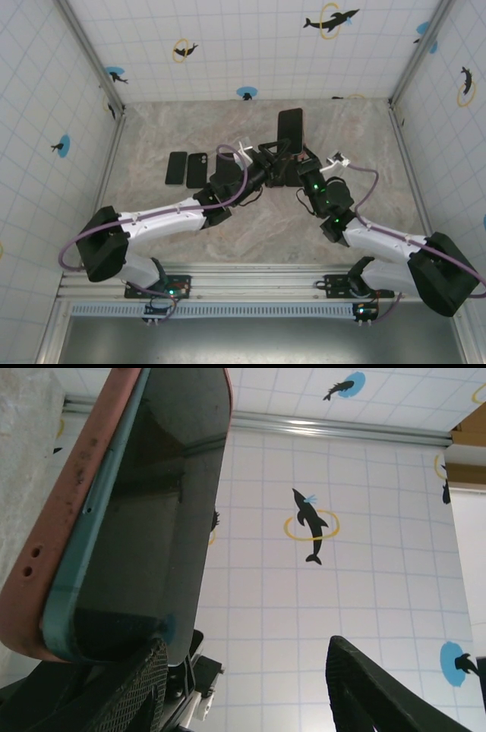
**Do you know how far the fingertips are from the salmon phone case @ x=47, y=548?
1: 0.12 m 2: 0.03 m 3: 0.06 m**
3

